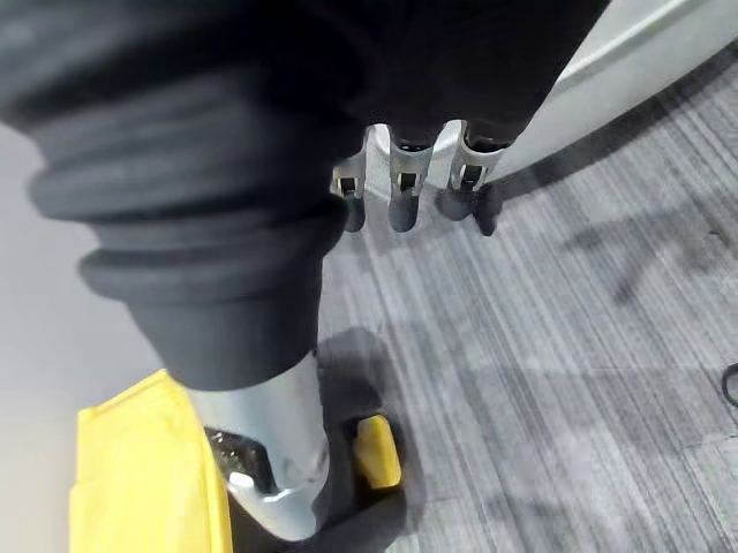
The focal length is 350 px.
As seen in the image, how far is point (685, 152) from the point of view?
486 mm

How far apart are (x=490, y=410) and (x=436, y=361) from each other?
125 millimetres

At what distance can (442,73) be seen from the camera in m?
0.063

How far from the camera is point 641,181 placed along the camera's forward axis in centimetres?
51.2

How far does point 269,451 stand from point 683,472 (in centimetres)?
60.3

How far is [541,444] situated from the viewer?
537mm

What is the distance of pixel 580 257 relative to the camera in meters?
0.544

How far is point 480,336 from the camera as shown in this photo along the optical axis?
617 millimetres

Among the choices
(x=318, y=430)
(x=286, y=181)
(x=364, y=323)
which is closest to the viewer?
(x=286, y=181)

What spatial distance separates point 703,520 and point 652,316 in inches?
10.19

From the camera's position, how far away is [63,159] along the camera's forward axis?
0.045m

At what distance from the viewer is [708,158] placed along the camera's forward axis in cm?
46.9

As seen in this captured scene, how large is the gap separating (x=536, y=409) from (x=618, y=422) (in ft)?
0.344

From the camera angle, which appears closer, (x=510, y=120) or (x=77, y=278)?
(x=510, y=120)

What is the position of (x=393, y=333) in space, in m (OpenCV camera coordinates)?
(0.073, 0.095, 0.723)

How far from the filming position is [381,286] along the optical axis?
0.761 metres

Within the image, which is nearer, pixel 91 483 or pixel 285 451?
pixel 285 451

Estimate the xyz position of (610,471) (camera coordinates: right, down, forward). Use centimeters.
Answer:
(35.1, 25.7, 48.1)

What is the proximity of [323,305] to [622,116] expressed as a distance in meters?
0.664

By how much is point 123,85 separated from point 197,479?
40.1cm

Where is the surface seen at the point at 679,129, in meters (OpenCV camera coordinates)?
(0.462, -0.228, 0.493)

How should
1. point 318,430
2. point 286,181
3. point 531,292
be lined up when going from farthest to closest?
1. point 531,292
2. point 318,430
3. point 286,181
